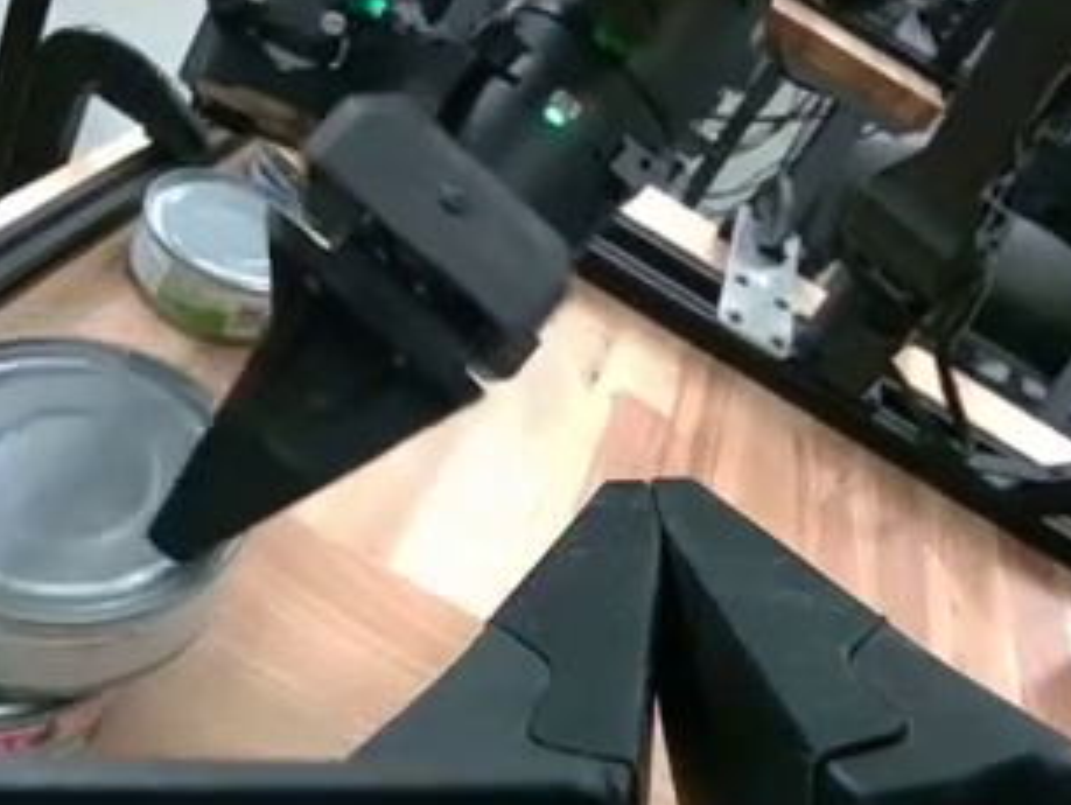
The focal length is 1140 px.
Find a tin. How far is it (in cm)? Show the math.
Position in the image: (33, 439)
Edge pixels: (22, 339), (74, 696)
Span in pixels = √((74 - 22)² + (696 - 339)²) = 361 px
Actual span ≈ 8.7 cm
Depth = focal length · actual span / span in pixels = 1140 · 8.7 / 361 = 27.5 cm
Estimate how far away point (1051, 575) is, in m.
0.686
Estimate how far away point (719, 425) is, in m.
0.642
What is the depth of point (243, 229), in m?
0.515
